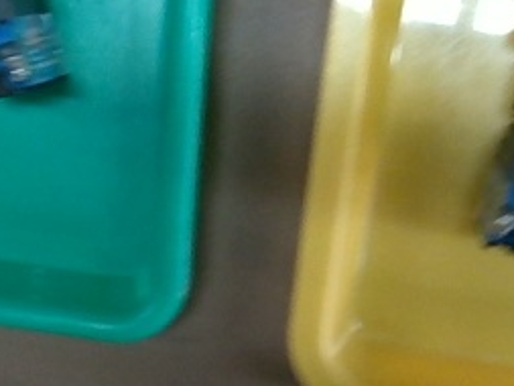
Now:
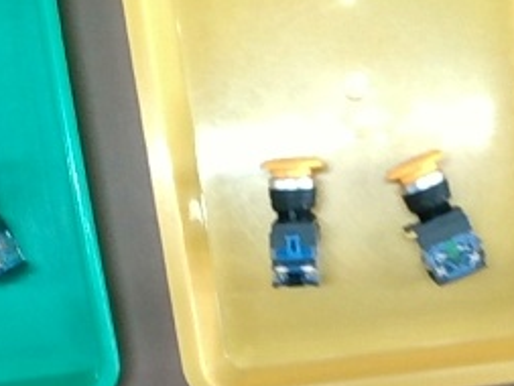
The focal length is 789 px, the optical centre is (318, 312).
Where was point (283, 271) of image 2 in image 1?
[509, 224]
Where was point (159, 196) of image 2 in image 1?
[338, 35]
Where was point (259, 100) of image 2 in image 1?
out of view
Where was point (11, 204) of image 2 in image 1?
out of view
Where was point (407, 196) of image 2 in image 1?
out of view
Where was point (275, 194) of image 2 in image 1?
out of view
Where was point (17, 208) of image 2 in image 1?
out of view
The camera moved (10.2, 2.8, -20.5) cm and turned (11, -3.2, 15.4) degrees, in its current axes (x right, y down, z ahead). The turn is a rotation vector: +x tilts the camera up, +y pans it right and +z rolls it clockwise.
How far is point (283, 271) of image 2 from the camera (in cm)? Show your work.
In image 1: (509, 224)
Lens distortion: small
Without the rotation = (509, 224) rotated by (-11, 3.2, -15.4) degrees = (544, 320)
Disparity in x = 544 - 283 = 261 px
Pixels from centre = 544 - 318 = 226 px
Depth = (focal length * move right - pixels from centre * move ahead) / disparity = (789 * 10.2 - 226 * (-20.5)) / 261 = (8047.8 - (-4633)) / 261 = 12680.8 / 261 = 48.6 cm
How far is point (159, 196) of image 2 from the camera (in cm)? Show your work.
In image 1: (338, 35)
Lens distortion: small
Without the rotation = (338, 35) rotated by (-11, 3.2, -15.4) degrees = (329, 193)
Disparity in x = 329 - 159 = 170 px
Pixels from centre = 329 - 318 = 11 px
Depth = (focal length * move right - pixels from centre * move ahead) / disparity = (789 * 10.2 - 11 * (-20.5)) / 170 = (8047.8 - (-225.5)) / 170 = 8273.3 / 170 = 48.7 cm
